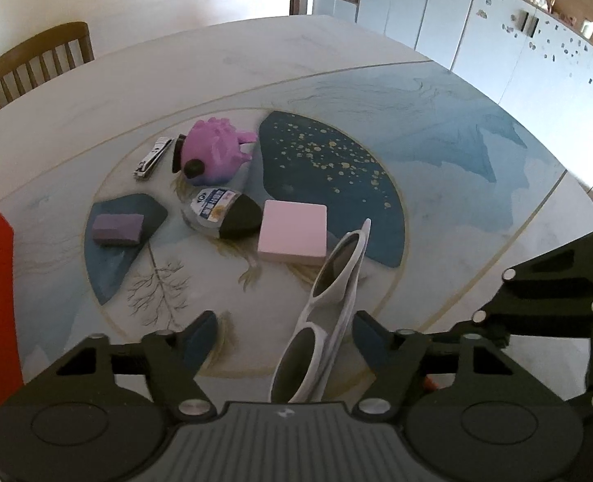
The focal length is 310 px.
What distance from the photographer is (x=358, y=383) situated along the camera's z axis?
0.504 feet

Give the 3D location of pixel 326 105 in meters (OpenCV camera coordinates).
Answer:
(0.032, -0.143, 0.302)

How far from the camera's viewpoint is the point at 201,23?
0.951 meters

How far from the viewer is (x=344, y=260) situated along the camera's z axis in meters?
0.173

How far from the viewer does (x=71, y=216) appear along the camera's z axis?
201 millimetres

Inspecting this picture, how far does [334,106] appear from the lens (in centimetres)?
30.2

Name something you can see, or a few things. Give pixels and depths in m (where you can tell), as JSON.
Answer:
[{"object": "dark-capped bottle", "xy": [223, 210], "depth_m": 0.192}, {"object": "wooden chair", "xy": [34, 64]}, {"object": "purple plush toy", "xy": [214, 155], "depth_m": 0.190}, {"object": "pink block", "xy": [293, 237], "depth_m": 0.191}, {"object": "purple block", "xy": [118, 229], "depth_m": 0.183}]

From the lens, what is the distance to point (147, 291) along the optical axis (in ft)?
0.570

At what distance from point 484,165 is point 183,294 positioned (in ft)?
1.008

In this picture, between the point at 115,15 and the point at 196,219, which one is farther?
the point at 115,15

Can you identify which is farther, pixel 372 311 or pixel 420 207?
pixel 420 207

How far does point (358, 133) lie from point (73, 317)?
28.3 centimetres

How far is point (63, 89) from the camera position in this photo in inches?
12.85

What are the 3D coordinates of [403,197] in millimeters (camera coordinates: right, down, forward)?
(86, -35, 234)

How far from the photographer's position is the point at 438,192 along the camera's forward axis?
241 millimetres

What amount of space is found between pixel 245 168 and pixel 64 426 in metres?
0.221

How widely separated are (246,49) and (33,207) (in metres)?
0.349

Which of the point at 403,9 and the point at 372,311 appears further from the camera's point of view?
the point at 403,9
